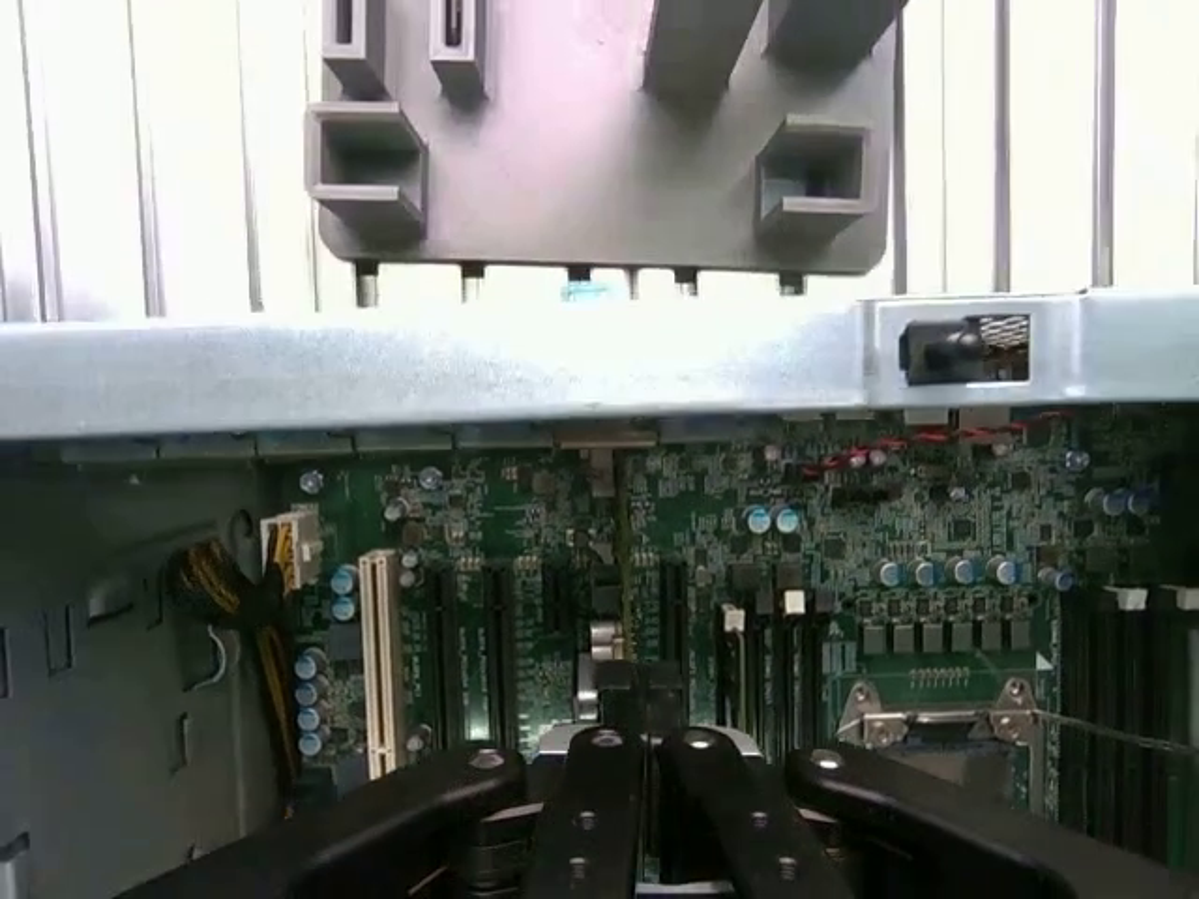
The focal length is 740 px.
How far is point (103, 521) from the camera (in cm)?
17.6
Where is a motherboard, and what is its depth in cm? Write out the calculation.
Position in the image: (868, 579)
Opposite edges: (295, 618), (1070, 618)
Span in pixels = 1070 - 295 = 775 px
Actual span ≈ 28.1 cm
Depth = focal length * actual span / span in pixels = 740 * 28.1 / 775 = 26.8 cm
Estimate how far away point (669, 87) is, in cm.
27.0
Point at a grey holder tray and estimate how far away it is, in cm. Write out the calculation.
Position in the image: (547, 132)
Opposite edges: (308, 136), (890, 136)
Span in pixels = 890 - 308 = 582 px
Actual span ≈ 20.7 cm
Depth = focal length * actual span / span in pixels = 740 * 20.7 / 582 = 26.3 cm
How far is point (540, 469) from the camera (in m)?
0.263
